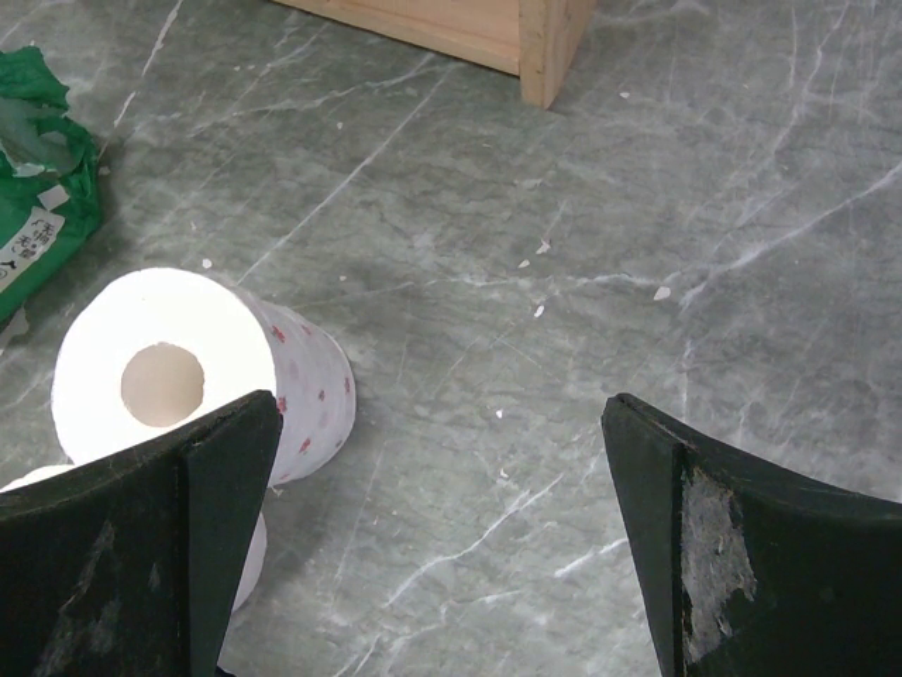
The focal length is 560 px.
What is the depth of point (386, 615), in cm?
32.8
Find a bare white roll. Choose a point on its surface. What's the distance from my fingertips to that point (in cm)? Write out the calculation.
Where the fingertips would meet: pixel (450, 397), depth ≈ 14.9 cm
Bare white roll: pixel (171, 344), depth ≈ 24.8 cm
Ahead = object depth - fingertip depth = 24.8 - 14.9 = 9.9 cm
Right of the fingertips ≈ -12.7 cm
Down from the fingertips ≈ -1.2 cm
Distance = sqrt(ahead^2 + right^2 + down^2) = sqrt(9.9^2 + (-12.7)^2 + (-1.2)^2) = 16.1 cm
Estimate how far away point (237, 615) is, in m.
0.34
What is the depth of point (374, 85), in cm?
38.1
